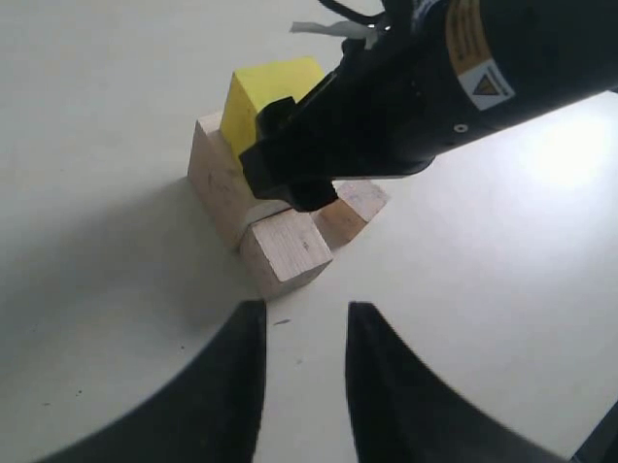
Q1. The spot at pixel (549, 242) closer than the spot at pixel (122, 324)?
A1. No.

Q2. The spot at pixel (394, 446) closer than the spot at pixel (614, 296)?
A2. Yes.

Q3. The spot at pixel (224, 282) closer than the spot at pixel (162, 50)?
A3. Yes.

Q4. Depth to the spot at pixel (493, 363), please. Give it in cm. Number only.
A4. 42.7

